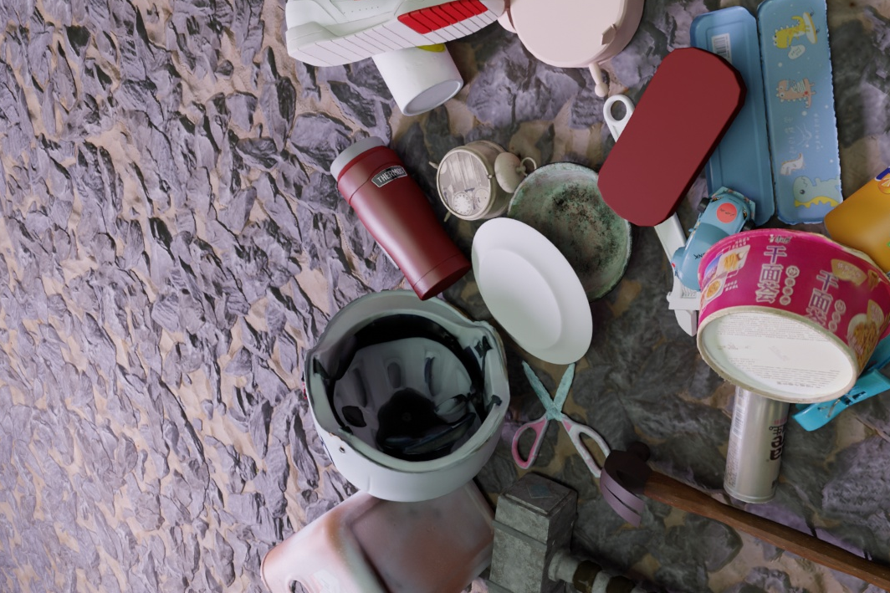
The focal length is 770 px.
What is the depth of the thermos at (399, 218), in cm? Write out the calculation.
Edges: (349, 146), (449, 286)
True size across the view ≈ 21.5 cm
Size in the image = √((449 − 349)² + (286 − 146)²) = 172 px
Depth = focal length × true size ÷ size in the image = 770 × 21.5 ÷ 172 = 96.2 cm
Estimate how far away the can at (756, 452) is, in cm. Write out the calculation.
Edges: (762, 396), (746, 502)
True size across the view ≈ 10.9 cm
Size in the image = √((762 − 746)² + (502 − 396)²) = 107 px
Depth = focal length × true size ÷ size in the image = 770 × 10.9 ÷ 107 = 78.4 cm
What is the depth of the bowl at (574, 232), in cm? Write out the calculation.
Edges: (529, 173), (624, 272)
True size across the view ≈ 15.1 cm
Size in the image = √((624 − 529)² + (272 − 173)²) = 137 px
Depth = focal length × true size ÷ size in the image = 770 × 15.1 ÷ 137 = 84.9 cm
